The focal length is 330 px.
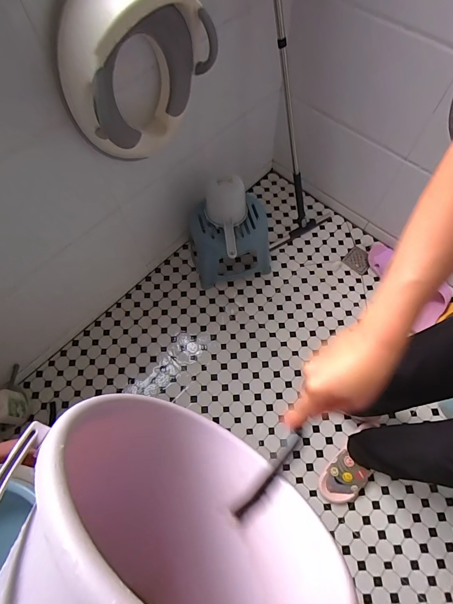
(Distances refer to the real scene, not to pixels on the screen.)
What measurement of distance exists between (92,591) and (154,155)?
0.881 meters

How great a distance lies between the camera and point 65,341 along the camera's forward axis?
1.184 m

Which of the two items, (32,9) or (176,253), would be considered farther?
(176,253)

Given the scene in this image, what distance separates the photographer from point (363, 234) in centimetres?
136.2

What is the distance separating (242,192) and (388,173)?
1.922 ft

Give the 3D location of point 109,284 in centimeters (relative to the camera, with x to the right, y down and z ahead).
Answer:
(-43.4, -6.4, 121.3)

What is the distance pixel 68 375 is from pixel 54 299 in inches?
10.44

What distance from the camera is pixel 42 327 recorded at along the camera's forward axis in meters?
1.103

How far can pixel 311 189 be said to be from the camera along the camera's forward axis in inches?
55.04

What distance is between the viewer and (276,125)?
1.298 m

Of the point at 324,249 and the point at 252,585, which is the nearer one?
the point at 252,585

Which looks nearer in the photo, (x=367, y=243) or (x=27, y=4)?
(x=27, y=4)

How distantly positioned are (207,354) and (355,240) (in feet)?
3.491

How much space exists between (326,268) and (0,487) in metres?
1.234

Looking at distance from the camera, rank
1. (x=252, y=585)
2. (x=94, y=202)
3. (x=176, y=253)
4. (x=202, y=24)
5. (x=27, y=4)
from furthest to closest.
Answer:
(x=176, y=253) > (x=94, y=202) > (x=202, y=24) > (x=27, y=4) > (x=252, y=585)

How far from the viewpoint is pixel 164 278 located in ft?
4.207

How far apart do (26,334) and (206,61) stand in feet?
3.115

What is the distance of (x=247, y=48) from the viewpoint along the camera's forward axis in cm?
94.0

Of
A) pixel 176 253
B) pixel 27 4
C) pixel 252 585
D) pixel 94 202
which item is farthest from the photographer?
pixel 176 253

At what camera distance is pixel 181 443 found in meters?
0.384

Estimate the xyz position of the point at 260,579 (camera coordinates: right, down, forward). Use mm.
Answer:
(34, 280, 330)

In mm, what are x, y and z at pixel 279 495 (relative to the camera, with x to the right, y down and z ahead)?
(60, 216, 365)

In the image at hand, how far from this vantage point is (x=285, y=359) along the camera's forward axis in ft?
1.099
